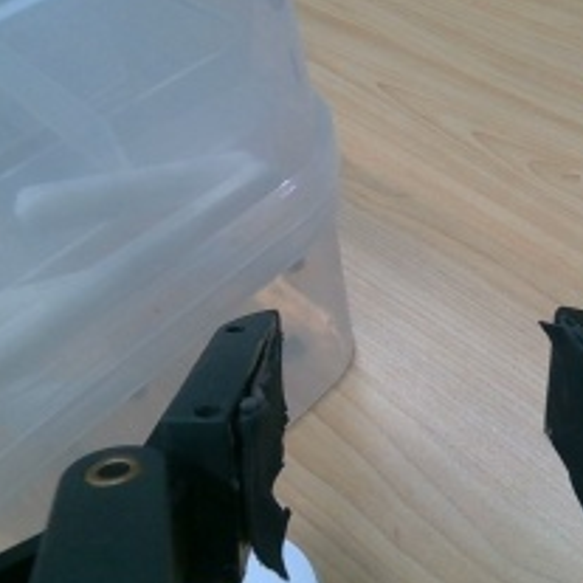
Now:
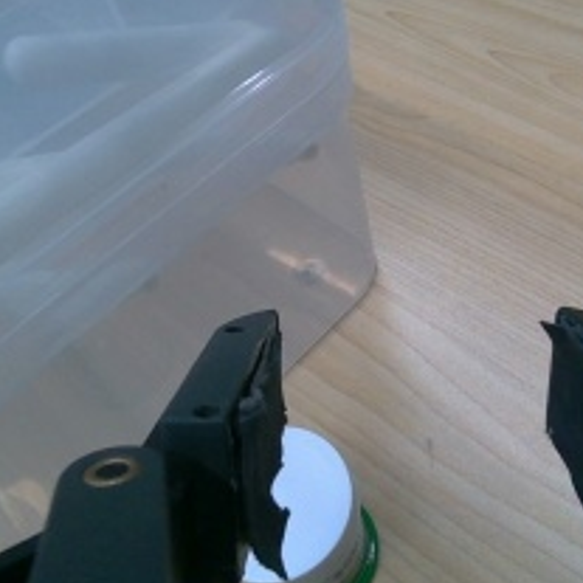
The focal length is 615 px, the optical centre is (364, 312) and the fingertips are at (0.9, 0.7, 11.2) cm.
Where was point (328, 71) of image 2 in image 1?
[319, 197]
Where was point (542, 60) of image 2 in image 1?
[523, 146]
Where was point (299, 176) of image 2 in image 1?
[287, 282]
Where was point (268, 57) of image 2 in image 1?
[264, 191]
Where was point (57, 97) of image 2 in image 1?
[64, 234]
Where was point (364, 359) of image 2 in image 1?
[338, 442]
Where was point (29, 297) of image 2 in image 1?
[31, 413]
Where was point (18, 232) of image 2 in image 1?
[20, 358]
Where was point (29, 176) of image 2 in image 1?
[34, 308]
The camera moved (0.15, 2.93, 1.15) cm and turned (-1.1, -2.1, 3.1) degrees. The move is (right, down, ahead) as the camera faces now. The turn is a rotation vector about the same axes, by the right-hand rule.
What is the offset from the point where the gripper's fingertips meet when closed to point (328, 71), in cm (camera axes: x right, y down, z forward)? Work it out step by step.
In image 1: (319, 197)
Lens distortion: small
Corrected for the turn = (319, 197) rotated by (1.1, 2.1, -3.1) degrees = (335, 187)
Disparity in y = 187 − 71 = 116 px
Pixels from centre = 187 − 312 = -125 px
Depth = (focal length × move down − pixels from centre × move ahead) ÷ disparity = (615 × 2.93 − (-125) × 1.15) ÷ 116 = (1801.95 − (-143.75)) ÷ 116 = 1945.7 ÷ 116 = 16.8 cm
Right of the camera = (x − centre x) × depth ÷ focal length = (328 − 364) × 16.8 ÷ 615 = -1.0 cm
Down from the camera = (y − centre y) × depth ÷ focal length = (71 − 312) × 16.8 ÷ 615 = -6.6 cm
Offset = (right, down, depth) − fingertips = (-1.0, -6.6, 16.8) − (0.9, 0.7, 11.2) = (-1.9, -7.3, 5.6) cm
Between the fingers? no
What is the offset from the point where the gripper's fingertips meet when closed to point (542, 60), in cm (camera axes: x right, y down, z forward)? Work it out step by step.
In image 1: (523, 146)
Lens distortion: small
Corrected for the turn = (523, 146) rotated by (1.1, 2.1, -3.1) degrees = (539, 122)
Disparity in y = 122 − 60 = 62 px
Pixels from centre = 122 − 312 = -190 px
Depth = (focal length × move down − pixels from centre × move ahead) ÷ disparity = (615 × 2.93 − (-190) × 1.15) ÷ 62 = (1801.95 − (-218.5)) ÷ 62 = 2020.45 ÷ 62 = 32.6 cm
Right of the camera ≈ 9.5 cm
Down from the camera ≈ -13.5 cm
Offset = (right, down, depth) − fingertips = (9.5, -13.5, 32.6) − (0.9, 0.7, 11.2) = (8.6, -14.2, 21.4) cm
Between the fingers? no
